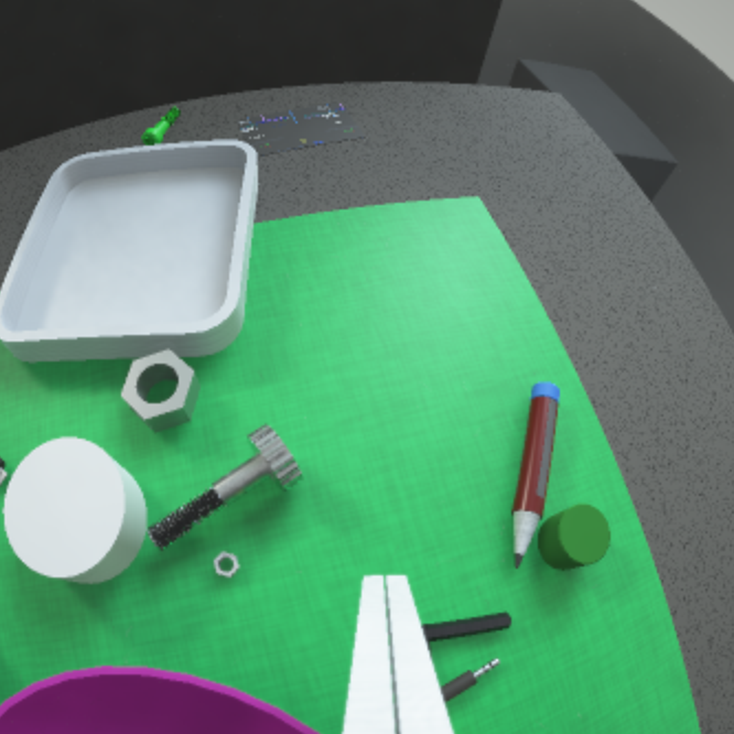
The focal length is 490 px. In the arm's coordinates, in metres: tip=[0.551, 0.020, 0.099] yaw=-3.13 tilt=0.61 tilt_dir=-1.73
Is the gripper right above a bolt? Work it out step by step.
Bolt: at (232, 486)
Where the gripper would land if it went straight down: (357, 596)
Offset right in the image ≈ -0.053 m
Offset up in the image ≈ 0.044 m
Image right, in the arm's axes = (cos(yaw), sin(yaw)) = (cos(-3.13), sin(-3.13)) = (-1.000, -0.012)
Image up, in the arm's axes = (-sin(yaw), cos(yaw)) = (0.012, -1.000)
Move = offset right × image right + offset up × image up = -0.053 × (-1.000, -0.012) + 0.044 × (0.012, -1.000) = (0.054, -0.043) m
New position = tip + move = (0.551, 0.020) + (0.054, -0.043) = (0.605, -0.023) m
Distance to move = √(0.054² + (-0.043)²) = 0.069 m
Lined up (within 0.02 m)? 0.069 ≥ 0.02, so no
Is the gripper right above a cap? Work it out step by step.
Cap: at (73, 512)
Where the gripper would land if it went straight down: (357, 596)
Offset right in the image ≈ -0.118 m
Offset up in the image ≈ 0.026 m
Image right, in the arm's axes = (cos(yaw), sin(yaw)) = (cos(-3.13), sin(-3.13)) = (-1.000, -0.012)
Image up, in the arm's axes = (-sin(yaw), cos(yaw)) = (0.012, -1.000)
Move = offset right × image right + offset up × image up = -0.118 × (-1.000, -0.012) + 0.026 × (0.012, -1.000) = (0.118, -0.025) m
New position = tip + move = (0.551, 0.020) + (0.118, -0.025) = (0.669, -0.005) m
Distance to move = √(0.118² + (-0.025)²) = 0.121 m
Lined up (within 0.02 m)? 0.121 ≥ 0.02, so no
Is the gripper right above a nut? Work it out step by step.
Nut: at (221, 558)
Where the gripper would land if it went straight down: (357, 596)
Offset right in the image ≈ -0.059 m
Offset up in the image ≈ 0.015 m
Image right, in the arm's axes = (cos(yaw), sin(yaw)) = (cos(-3.13), sin(-3.13)) = (-1.000, -0.012)
Image up, in the arm's axes = (-sin(yaw), cos(yaw)) = (0.012, -1.000)
Move = offset right × image right + offset up × image up = -0.059 × (-1.000, -0.012) + 0.015 × (0.012, -1.000) = (0.059, -0.014) m
New position = tip + move = (0.551, 0.020) + (0.059, -0.014) = (0.610, 0.006) m
Distance to move = √(0.059² + (-0.014)²) = 0.061 m
Lined up (within 0.02 m)? 0.061 ≥ 0.02, so no
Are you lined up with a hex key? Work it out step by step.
Hex key: at (466, 627)
Where the gripper would land if it went straight down: (357, 596)
Offset right in the image ≈ 0.046 m
Offset up in the image ≈ -0.015 m
Image right, in the arm's axes = (cos(yaw), sin(yaw)) = (cos(-3.13), sin(-3.13)) = (-1.000, -0.012)
Image up, in the arm's axes = (-sin(yaw), cos(yaw)) = (0.012, -1.000)
Move = offset right × image right + offset up × image up = 0.046 × (-1.000, -0.012) + (-0.015) × (0.012, -1.000) = (-0.046, 0.014) m
New position = tip + move = (0.551, 0.020) + (-0.046, 0.014) = (0.505, 0.034) m
Distance to move = √((-0.046)² + 0.014²) = 0.048 m
Lined up (within 0.02 m)? 0.048 ≥ 0.02, so no
